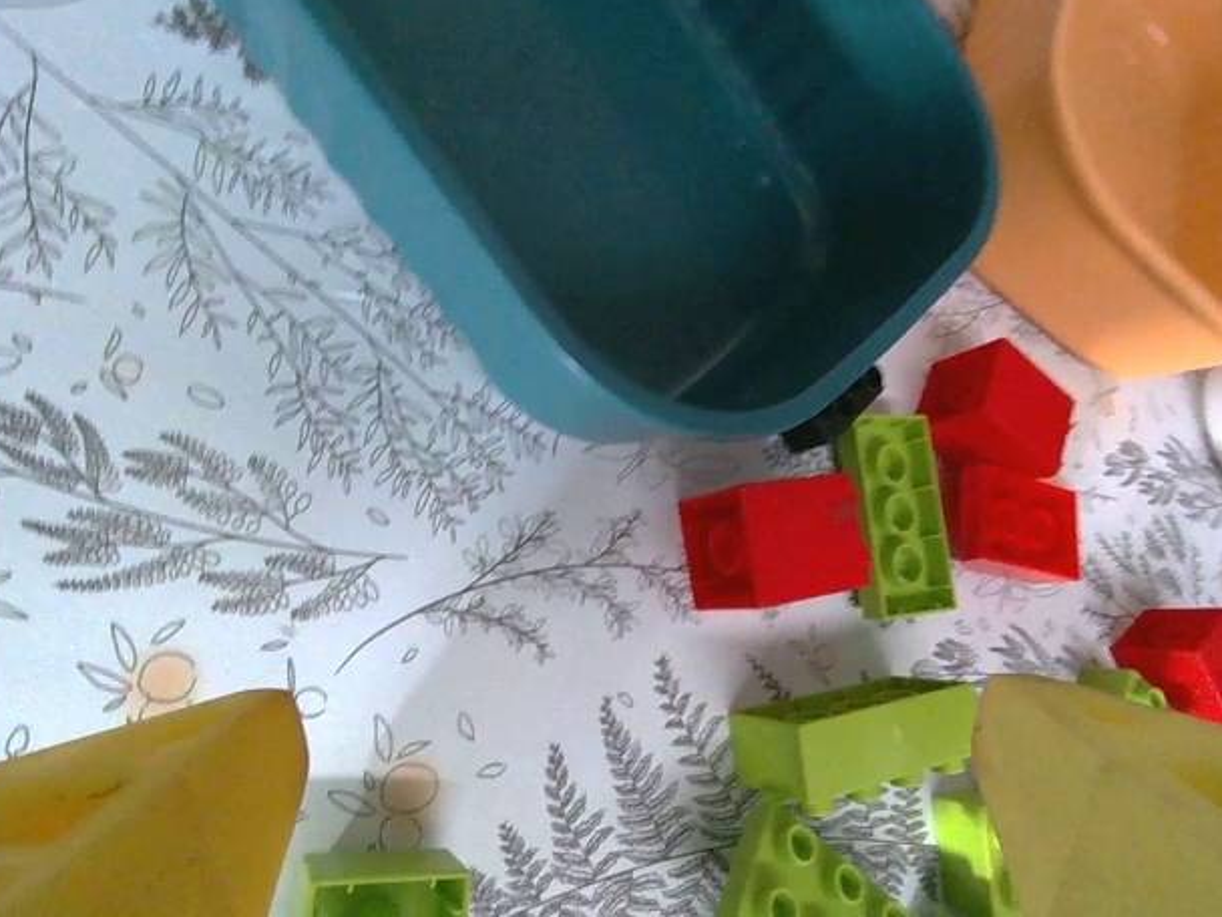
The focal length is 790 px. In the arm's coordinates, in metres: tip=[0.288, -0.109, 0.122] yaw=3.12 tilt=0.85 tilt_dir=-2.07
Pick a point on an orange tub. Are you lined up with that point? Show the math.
Orange tub: at (1114, 61)
Going straight down, the gripper lands at: (427, 692)
Gap right in the picture ≈ 0.321 m
Gap up in the picture ≈ 0.290 m
Picture right, in the arm's axes = (cos(yaw), sin(yaw)) = (cos(3.12), sin(3.12)) = (-1.000, 0.022)
Picture up, in the arm's axes = (-sin(yaw), cos(yaw)) = (-0.022, -1.000)
Move = gap right × picture right + gap up × picture up = 0.321 × (-1.000, 0.022) + 0.290 × (-0.022, -1.000) = (-0.327, -0.283) m
Target = tip + move = (0.288, -0.109) + (-0.327, -0.283) = (-0.039, -0.392) m
Distance to move = √((-0.327)² + (-0.283)²) = 0.432 m
Lined up (within 0.02 m)? 0.432 ≥ 0.02, so no
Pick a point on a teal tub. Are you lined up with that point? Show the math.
Teal tub: at (682, 177)
Going straight down, the gripper lands at: (427, 692)
Gap right in the picture ≈ 0.070 m
Gap up in the picture ≈ 0.154 m
Picture right, in the arm's axes = (cos(yaw), sin(yaw)) = (cos(3.12), sin(3.12)) = (-1.000, 0.022)
Picture up, in the arm's axes = (-sin(yaw), cos(yaw)) = (-0.022, -1.000)
Move = gap right × picture right + gap up × picture up = 0.070 × (-1.000, 0.022) + 0.154 × (-0.022, -1.000) = (-0.073, -0.152) m
Target = tip + move = (0.288, -0.109) + (-0.073, -0.152) = (0.215, -0.261) m
Distance to move = √((-0.073)² + (-0.152)²) = 0.169 m
Lined up (within 0.02 m)? 0.169 ≥ 0.02, so no
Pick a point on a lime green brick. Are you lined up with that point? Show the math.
Lime green brick: at (825, 747)
Going straight down, the gripper lands at: (427, 692)
Gap right in the picture ≈ 0.093 m
Gap up in the picture ≈ -0.015 m
Picture right, in the arm's axes = (cos(yaw), sin(yaw)) = (cos(3.12), sin(3.12)) = (-1.000, 0.022)
Picture up, in the arm's axes = (-sin(yaw), cos(yaw)) = (-0.022, -1.000)
Move = gap right × picture right + gap up × picture up = 0.093 × (-1.000, 0.022) + (-0.015) × (-0.022, -1.000) = (-0.093, 0.017) m
Target = tip + move = (0.288, -0.109) + (-0.093, 0.017) = (0.195, -0.092) m
Distance to move = √((-0.093)² + 0.017²) = 0.095 m
Lined up (within 0.02 m)? 0.095 ≥ 0.02, so no
